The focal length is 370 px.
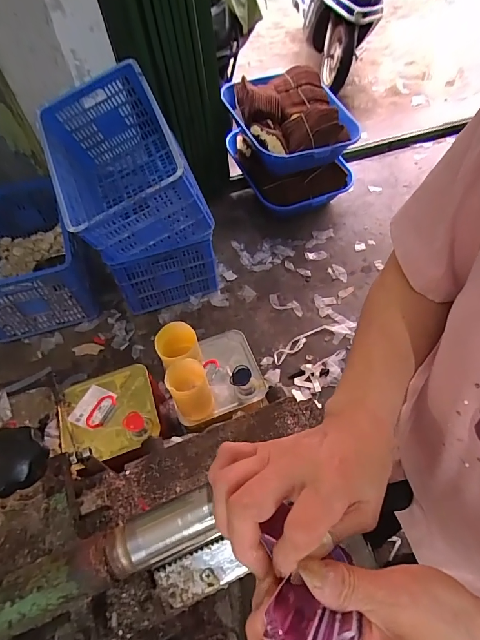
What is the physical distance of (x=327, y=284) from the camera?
168.6 centimetres

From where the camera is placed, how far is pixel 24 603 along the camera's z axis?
23.8 cm

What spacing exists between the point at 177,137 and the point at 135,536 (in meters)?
1.78

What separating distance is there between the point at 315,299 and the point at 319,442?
1435mm

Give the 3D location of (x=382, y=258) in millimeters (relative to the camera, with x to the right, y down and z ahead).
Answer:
(701, -299, 1759)

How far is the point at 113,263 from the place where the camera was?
136.1cm

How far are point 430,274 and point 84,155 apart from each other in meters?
1.66

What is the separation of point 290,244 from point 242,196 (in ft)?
1.52

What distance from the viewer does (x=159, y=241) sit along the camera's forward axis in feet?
4.54

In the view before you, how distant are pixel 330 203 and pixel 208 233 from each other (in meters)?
0.90

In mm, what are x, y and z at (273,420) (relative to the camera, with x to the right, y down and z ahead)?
(33, 98, 343)

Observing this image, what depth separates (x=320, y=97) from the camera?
75.49 inches

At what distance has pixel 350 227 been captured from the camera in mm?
1987

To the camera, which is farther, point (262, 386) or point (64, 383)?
point (64, 383)

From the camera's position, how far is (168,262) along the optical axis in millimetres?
1463

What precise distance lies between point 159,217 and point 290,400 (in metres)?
1.07

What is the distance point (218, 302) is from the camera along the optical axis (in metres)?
1.62

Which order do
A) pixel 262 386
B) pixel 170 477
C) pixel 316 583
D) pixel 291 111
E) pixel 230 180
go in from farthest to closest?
1. pixel 230 180
2. pixel 291 111
3. pixel 262 386
4. pixel 170 477
5. pixel 316 583

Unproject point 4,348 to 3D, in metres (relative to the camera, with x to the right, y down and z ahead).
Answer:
(-0.942, 0.122, 1.556)

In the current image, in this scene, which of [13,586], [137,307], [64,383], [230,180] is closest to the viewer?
[13,586]

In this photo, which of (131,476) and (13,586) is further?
(131,476)

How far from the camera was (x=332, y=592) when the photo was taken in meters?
0.17
